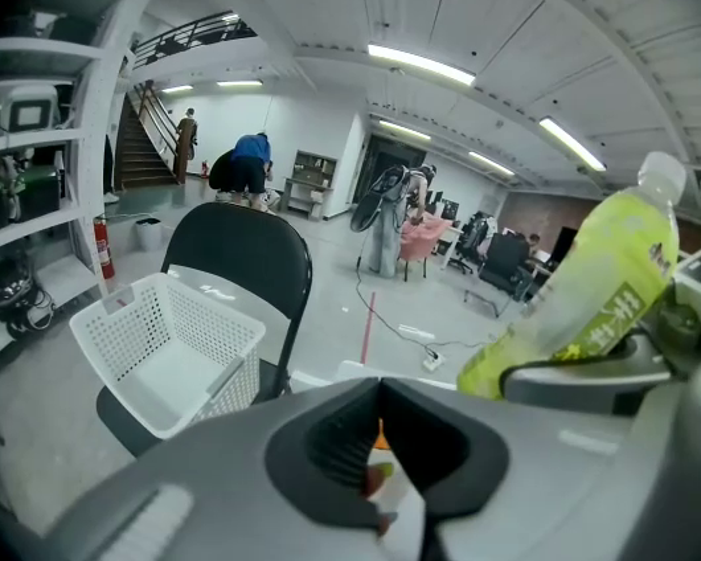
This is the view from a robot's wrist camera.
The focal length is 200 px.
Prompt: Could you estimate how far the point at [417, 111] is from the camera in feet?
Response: 11.0 ft

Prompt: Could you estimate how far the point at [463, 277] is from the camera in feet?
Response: 10.5 ft

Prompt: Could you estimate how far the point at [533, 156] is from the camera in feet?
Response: 8.9 ft

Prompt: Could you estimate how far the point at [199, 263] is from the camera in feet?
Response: 1.5 ft

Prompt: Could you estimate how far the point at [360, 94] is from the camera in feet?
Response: 10.1 ft

